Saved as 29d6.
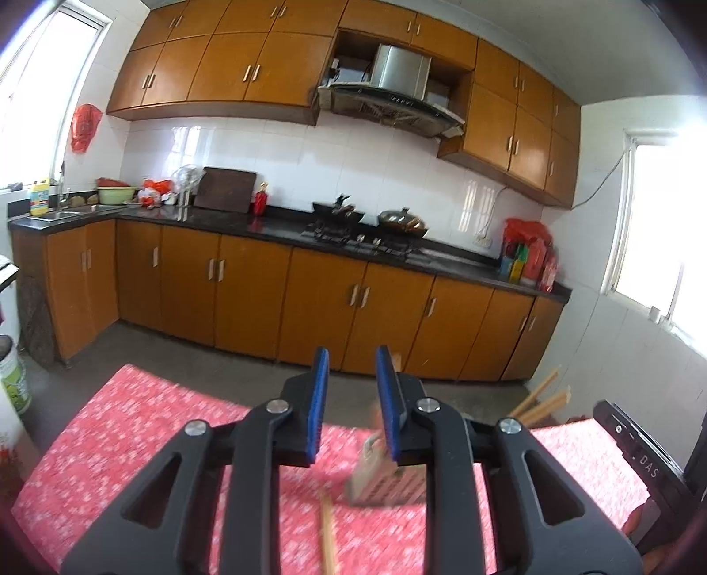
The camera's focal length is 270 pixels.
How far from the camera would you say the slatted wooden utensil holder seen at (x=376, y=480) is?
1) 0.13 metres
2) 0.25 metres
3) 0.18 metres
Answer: 2) 0.25 metres
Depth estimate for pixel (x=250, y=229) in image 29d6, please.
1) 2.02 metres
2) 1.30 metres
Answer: 2) 1.30 metres
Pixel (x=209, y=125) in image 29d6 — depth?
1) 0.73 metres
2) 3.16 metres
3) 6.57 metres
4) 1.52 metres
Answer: 4) 1.52 metres
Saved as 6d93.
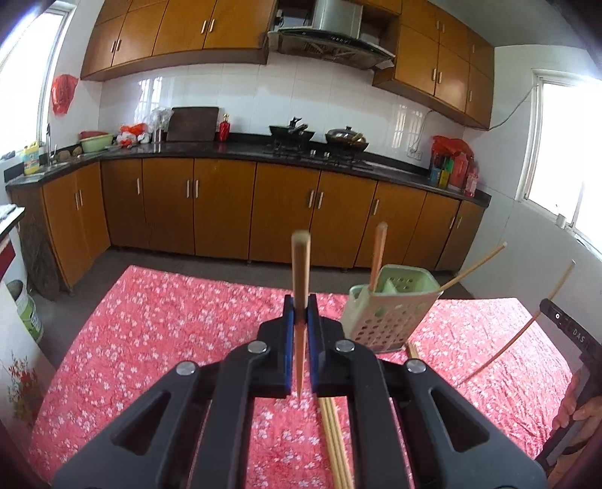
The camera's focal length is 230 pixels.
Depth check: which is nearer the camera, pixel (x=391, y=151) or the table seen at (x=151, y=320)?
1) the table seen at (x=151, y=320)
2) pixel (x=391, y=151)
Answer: 1) the table seen at (x=151, y=320)
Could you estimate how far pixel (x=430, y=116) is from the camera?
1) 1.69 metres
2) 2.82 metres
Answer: 1) 1.69 metres
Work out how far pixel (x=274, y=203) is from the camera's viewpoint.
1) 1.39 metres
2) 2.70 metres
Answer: 1) 1.39 metres
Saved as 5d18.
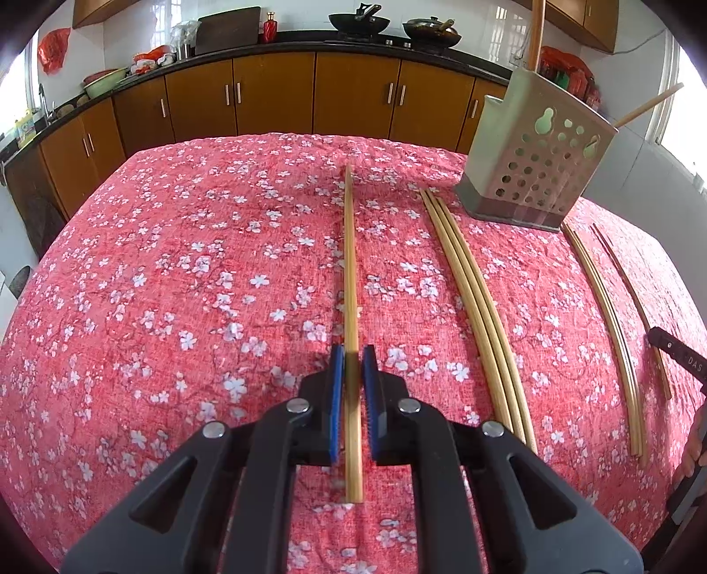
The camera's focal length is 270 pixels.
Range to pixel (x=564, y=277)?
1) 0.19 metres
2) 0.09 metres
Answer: 1) 0.19 metres
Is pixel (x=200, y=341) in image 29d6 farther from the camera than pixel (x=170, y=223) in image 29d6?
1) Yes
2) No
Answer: 1) Yes
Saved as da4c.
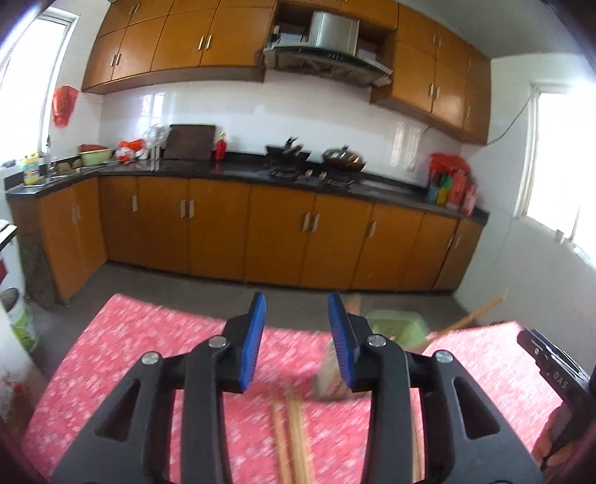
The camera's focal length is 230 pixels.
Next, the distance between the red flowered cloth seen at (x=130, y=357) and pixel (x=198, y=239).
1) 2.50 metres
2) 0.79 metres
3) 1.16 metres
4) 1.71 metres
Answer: 3) 1.16 metres
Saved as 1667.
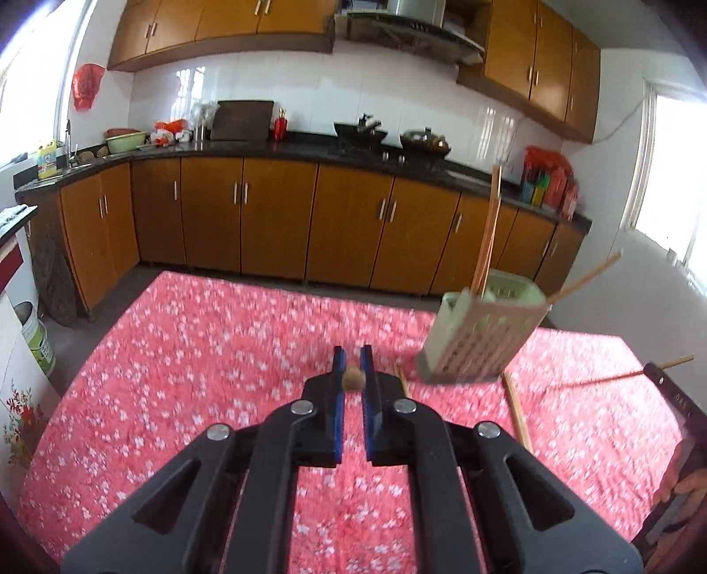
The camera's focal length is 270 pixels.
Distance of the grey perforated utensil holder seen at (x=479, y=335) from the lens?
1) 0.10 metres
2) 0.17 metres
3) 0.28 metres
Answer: 3) 0.28 metres
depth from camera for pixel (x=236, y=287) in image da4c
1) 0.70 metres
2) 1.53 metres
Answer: 2) 1.53 metres
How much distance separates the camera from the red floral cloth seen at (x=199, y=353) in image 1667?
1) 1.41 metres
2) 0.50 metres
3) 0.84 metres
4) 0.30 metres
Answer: 4) 0.30 metres
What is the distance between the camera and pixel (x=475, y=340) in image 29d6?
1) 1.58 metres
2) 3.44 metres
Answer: 1) 1.58 metres
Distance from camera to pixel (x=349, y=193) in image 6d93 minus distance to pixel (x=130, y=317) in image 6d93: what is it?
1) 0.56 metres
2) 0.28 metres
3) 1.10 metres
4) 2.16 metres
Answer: 3) 1.10 metres
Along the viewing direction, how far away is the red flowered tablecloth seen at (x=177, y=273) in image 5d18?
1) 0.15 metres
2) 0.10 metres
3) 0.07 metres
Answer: 1) 0.15 metres
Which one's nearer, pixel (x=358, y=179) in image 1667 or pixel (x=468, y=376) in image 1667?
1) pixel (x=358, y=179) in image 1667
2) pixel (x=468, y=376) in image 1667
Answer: 2) pixel (x=468, y=376) in image 1667
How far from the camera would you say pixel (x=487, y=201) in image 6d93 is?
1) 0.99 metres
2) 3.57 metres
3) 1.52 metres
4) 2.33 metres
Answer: 3) 1.52 metres
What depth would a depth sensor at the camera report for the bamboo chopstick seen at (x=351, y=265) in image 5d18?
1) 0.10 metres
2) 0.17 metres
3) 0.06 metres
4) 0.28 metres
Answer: 2) 0.17 metres
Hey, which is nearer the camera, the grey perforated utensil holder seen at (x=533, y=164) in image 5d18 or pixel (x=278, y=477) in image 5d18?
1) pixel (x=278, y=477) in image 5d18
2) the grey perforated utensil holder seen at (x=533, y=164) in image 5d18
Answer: 1) pixel (x=278, y=477) in image 5d18
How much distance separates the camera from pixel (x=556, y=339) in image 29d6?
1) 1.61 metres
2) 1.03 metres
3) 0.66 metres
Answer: 1) 1.61 metres
